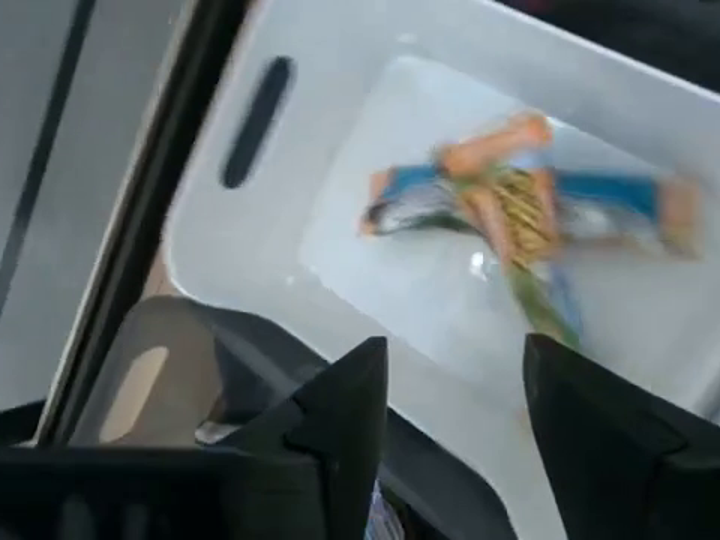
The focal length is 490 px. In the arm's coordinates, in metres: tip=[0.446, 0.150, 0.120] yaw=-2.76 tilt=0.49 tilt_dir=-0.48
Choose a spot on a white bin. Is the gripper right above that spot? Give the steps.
White bin: pixel (306, 225)
Going straight down, the gripper lands at: (522, 321)
Error right in the image ≈ -0.104 m
Error up in the image ≈ 0.046 m
Image right, in the arm's axes = (cos(yaw), sin(yaw)) = (cos(-2.76), sin(-2.76)) = (-0.928, -0.372)
Image up, in the arm's axes = (-sin(yaw), cos(yaw)) = (0.372, -0.928)
Move = error right * image right + error up * image up = -0.104 * (-0.928, -0.372) + 0.046 * (0.372, -0.928) = (0.114, -0.004) m
Goal = tip + move = (0.446, 0.150) + (0.114, -0.004) = (0.560, 0.146) m
Distance to move = sqrt(0.114^2 + (-0.004)^2) = 0.114 m
Lined up (within 0.02 m)? 0.114 >= 0.02, so no
